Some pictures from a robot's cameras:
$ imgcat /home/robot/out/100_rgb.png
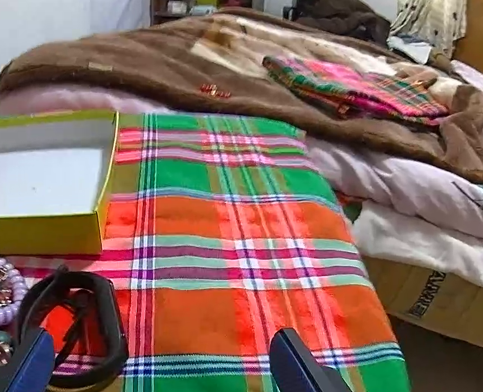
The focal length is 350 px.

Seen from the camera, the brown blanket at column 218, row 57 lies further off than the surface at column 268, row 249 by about 48.8 centimeters.
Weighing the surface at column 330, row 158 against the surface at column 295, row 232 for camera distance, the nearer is the surface at column 295, row 232.
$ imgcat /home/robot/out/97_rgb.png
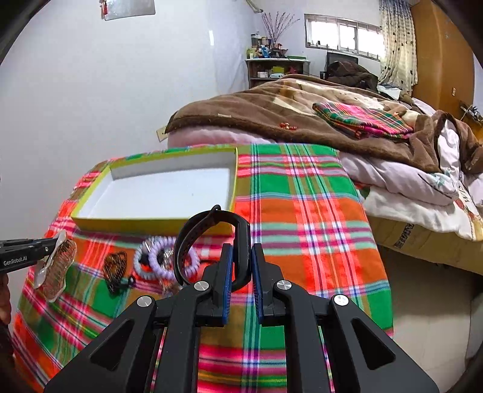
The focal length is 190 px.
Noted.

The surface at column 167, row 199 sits 26.8 centimeters from the camera.
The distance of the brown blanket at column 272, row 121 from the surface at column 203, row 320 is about 56.3 centimeters.
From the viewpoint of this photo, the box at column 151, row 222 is 20.4 centimeters away.
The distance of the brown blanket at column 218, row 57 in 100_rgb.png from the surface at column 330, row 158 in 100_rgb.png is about 36.9 centimeters.
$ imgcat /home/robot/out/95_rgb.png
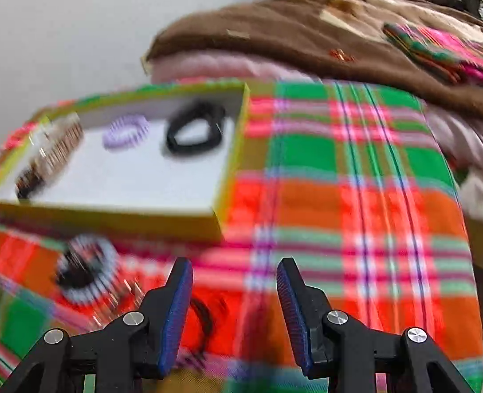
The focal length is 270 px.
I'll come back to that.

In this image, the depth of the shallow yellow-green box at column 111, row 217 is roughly 16.9 centimeters.
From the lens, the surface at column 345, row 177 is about 19.6 centimeters away.
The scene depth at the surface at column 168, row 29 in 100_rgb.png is 75.7 centimeters.
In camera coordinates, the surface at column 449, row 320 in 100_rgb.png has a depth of 51.0 centimeters.
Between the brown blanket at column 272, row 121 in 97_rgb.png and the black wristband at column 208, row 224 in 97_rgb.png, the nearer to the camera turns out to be the black wristband.
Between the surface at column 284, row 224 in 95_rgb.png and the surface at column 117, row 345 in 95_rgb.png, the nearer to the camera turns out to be the surface at column 117, row 345 in 95_rgb.png.
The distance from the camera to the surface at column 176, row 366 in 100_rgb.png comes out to 14.7 centimeters.
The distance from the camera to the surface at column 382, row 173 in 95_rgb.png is 19.4 centimeters.
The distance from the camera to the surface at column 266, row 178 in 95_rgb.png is 20.5 centimeters.
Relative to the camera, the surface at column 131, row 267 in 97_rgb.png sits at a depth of 18.8 centimeters.
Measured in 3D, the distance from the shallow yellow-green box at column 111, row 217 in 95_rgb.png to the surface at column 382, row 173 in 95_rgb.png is 20.3 centimeters.
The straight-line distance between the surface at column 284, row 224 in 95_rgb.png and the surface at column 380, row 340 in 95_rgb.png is 11.2 centimeters.
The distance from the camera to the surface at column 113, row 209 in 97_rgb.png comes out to 26.7 centimeters.
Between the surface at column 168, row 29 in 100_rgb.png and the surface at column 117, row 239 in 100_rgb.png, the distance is 70.1 centimeters.
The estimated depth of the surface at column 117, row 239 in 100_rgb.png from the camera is 21.0 centimeters.
